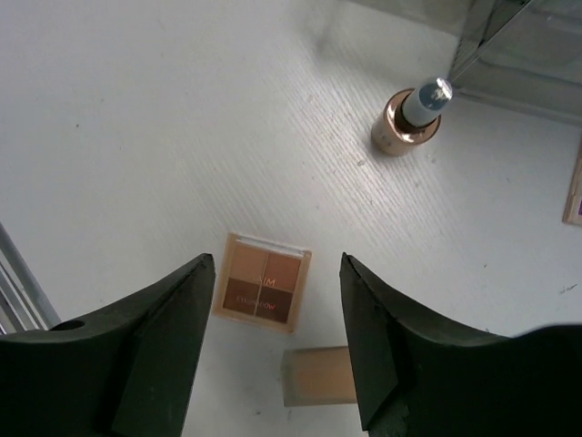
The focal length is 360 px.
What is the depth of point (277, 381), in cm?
29.2
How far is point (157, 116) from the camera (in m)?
0.290
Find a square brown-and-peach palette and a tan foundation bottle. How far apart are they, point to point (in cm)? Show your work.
Square brown-and-peach palette: at (265, 283), depth ≈ 28.6 cm
Tan foundation bottle: at (318, 375), depth ≈ 26.0 cm
Gap in the image plane ≈ 7.6 cm
Depth gap = 28.6 − 26.0 = 2.6 cm
Straight-line distance = √(gap in the image plane² + depth gap²) = √(7.6² + 2.6²) = 8.0 cm
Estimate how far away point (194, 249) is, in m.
0.293
